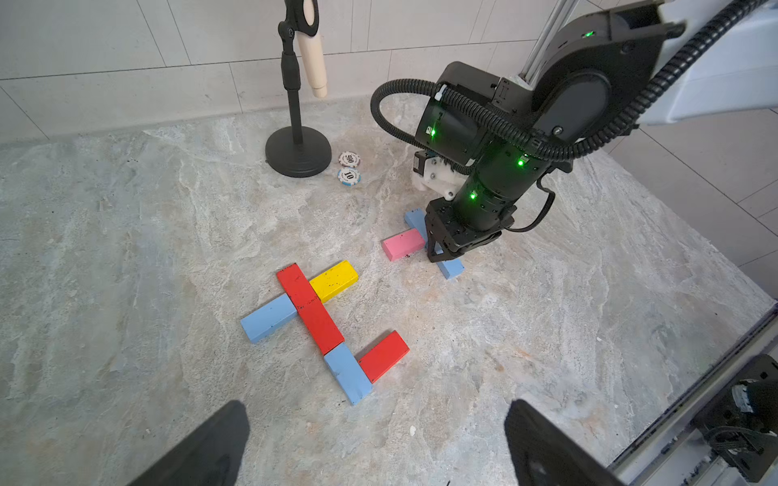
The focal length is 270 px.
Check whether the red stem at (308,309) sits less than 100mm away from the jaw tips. no
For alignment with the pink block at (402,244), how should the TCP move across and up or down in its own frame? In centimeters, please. right 3.6cm, then down 8.5cm
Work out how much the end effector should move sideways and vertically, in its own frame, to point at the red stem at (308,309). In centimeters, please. left 8.6cm, then down 12.3cm
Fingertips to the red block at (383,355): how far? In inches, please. about 9.4in
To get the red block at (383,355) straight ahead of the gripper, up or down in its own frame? down
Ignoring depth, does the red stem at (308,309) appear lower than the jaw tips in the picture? no
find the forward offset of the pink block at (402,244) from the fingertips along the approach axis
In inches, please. about 12.1in
